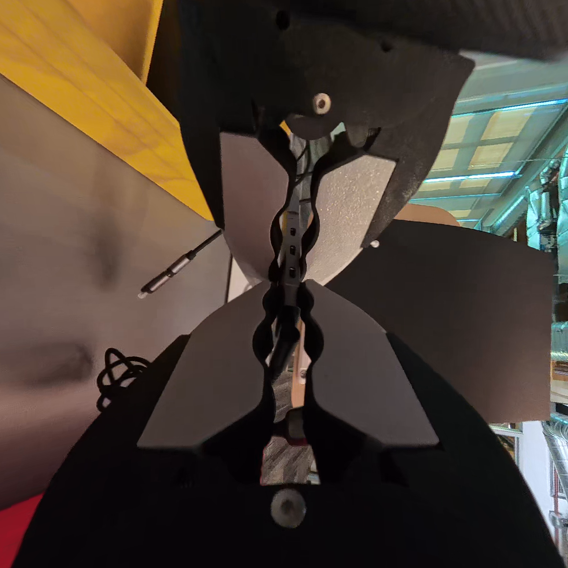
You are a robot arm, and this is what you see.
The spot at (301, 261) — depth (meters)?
0.145 m
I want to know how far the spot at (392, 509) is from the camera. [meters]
0.047 m
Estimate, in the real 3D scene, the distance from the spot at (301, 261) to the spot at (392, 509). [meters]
0.110 m
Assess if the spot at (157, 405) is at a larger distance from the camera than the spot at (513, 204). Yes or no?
no
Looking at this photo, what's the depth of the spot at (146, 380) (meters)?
0.079 m
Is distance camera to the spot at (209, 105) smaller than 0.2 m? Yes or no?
yes
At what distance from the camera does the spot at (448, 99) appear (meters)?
0.098 m
